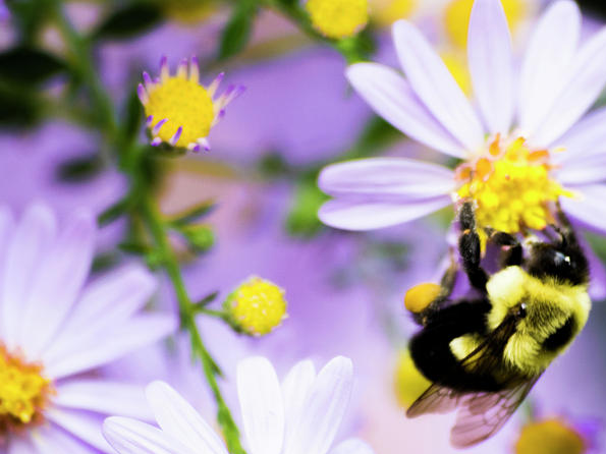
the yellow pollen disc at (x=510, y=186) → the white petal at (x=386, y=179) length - 0.9 centimeters
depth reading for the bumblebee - 9.1 centimeters
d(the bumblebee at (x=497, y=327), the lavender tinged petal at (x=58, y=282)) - 2.6 centimeters
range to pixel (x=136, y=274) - 8.8 centimeters
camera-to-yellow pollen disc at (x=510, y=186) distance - 9.2 centimeters
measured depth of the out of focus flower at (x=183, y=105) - 8.4 centimeters
